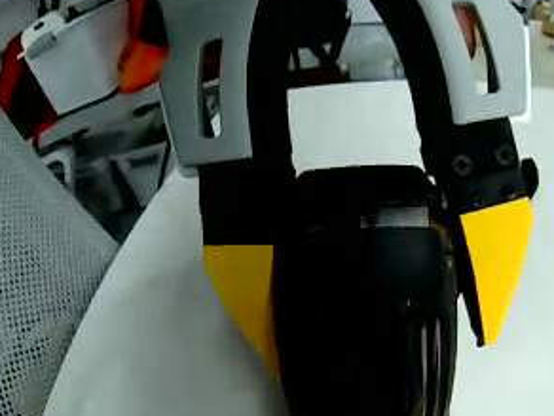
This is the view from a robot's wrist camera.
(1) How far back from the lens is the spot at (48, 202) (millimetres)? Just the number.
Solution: 270
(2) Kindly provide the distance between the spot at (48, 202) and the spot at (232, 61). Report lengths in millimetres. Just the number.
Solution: 229
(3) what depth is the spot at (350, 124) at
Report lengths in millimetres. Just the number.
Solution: 372
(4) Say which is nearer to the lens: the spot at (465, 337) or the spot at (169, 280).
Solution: spot at (465, 337)
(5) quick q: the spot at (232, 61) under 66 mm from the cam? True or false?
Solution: false
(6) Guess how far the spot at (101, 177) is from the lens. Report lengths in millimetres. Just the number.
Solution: 1400
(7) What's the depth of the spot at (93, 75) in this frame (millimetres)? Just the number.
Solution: 1072
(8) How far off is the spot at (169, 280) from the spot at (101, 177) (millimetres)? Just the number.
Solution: 1317
